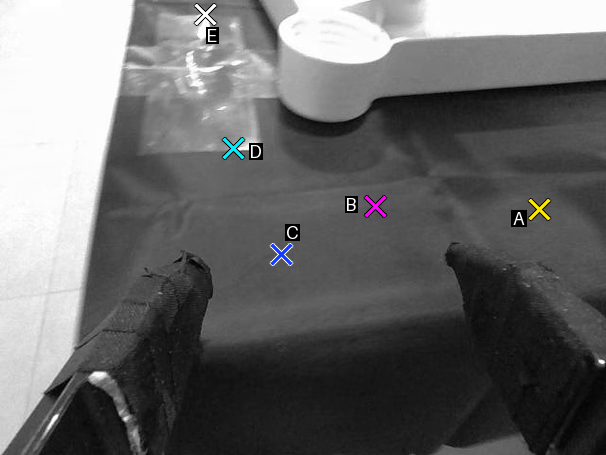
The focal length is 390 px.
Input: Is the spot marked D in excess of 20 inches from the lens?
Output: no
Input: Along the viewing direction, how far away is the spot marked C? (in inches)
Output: 6.1 inches
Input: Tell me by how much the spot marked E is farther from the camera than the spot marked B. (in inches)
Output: 3.6 inches
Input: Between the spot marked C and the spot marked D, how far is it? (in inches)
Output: 2.6 inches
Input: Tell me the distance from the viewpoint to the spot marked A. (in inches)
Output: 7.4 inches
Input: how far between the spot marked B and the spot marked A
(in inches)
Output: 3.3 inches
